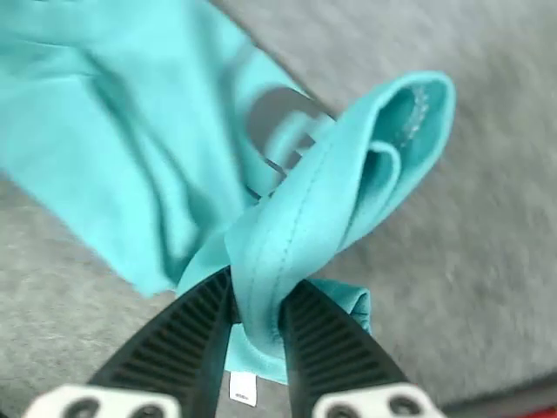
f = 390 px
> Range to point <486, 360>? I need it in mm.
276 millimetres
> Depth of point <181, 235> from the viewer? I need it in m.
0.221 metres
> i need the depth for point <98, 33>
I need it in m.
0.196 metres
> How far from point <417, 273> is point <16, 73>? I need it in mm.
252 millimetres
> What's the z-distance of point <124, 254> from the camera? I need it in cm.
23.0 centimetres
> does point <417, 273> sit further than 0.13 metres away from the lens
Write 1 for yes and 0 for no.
1
